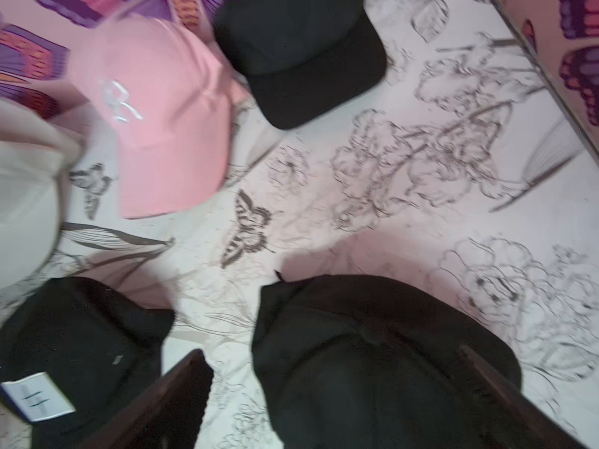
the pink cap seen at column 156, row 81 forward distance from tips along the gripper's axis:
0.23 meters
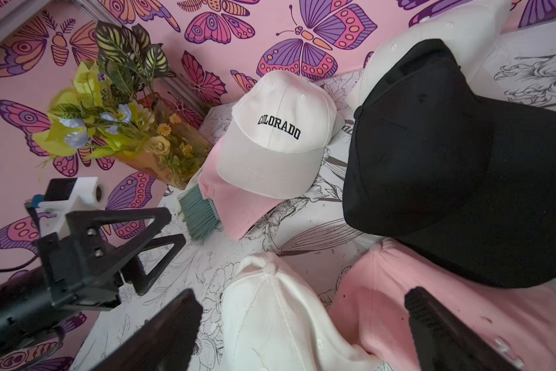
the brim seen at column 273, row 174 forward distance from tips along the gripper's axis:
0.25 meters
